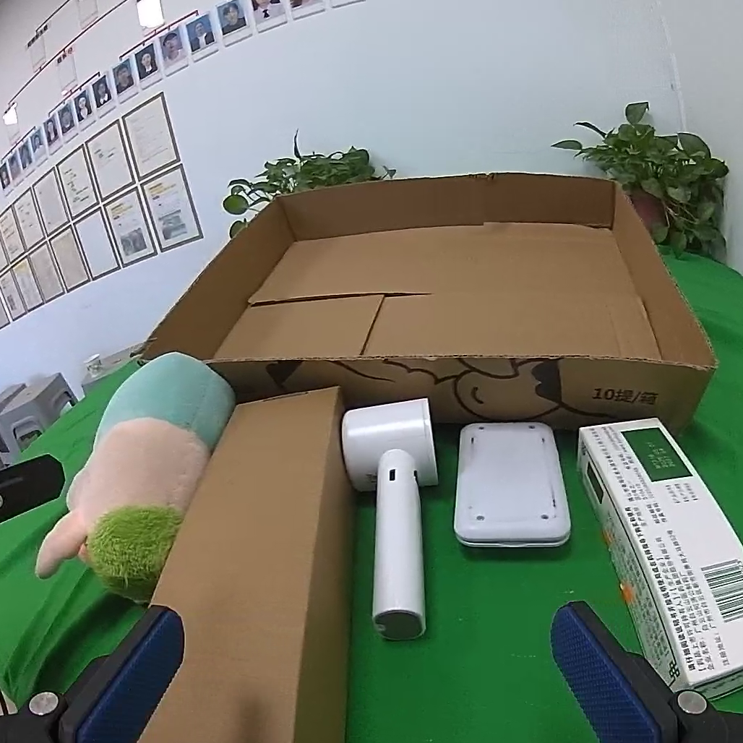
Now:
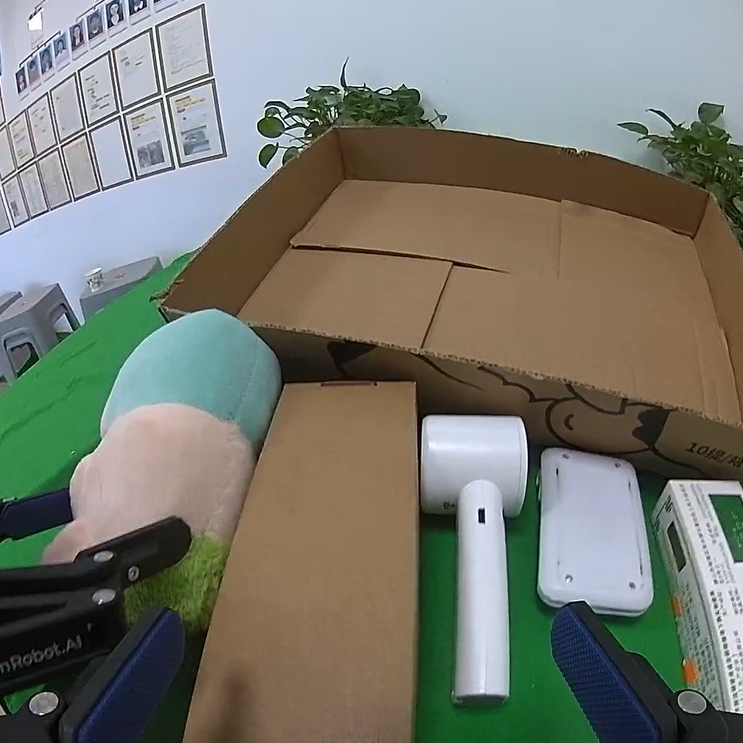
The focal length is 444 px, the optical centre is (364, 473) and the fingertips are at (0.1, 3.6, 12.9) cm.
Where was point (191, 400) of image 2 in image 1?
[155, 415]
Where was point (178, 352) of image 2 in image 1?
[146, 383]
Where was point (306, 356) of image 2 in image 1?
[253, 382]
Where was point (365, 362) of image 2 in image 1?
[298, 377]
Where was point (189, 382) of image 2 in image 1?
[154, 403]
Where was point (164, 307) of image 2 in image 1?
[142, 360]
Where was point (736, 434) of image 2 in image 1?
[631, 366]
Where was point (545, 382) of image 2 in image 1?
[439, 361]
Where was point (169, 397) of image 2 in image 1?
[138, 414]
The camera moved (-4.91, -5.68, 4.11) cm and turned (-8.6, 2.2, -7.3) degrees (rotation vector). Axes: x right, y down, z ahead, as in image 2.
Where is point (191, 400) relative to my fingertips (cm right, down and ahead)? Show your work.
Same point in image 1: (155, 415)
Lens distortion: too large to triangulate
Depth by eye ≈ 20.6 cm
Right of the camera ≈ -8.6 cm
Down from the camera ≈ -3.6 cm
Offset = (right, down, depth) - fingertips = (-8.6, -3.6, 20.6) - (0.1, 3.6, 12.9) = (-8.7, -7.2, 7.7) cm
Is that point where the fingertips would close? no
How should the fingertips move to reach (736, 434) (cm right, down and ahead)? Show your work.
Same point in image 1: (631, 366)
Lens distortion: too large to triangulate
Depth by eye ≈ 19.0 cm
Right of the camera ≈ 21.7 cm
Down from the camera ≈ -2.3 cm
Offset = (right, down, depth) - fingertips = (21.7, -2.3, 19.0) - (0.1, 3.6, 12.9) = (21.6, -5.9, 6.1) cm
Is that point where the fingertips would close? no
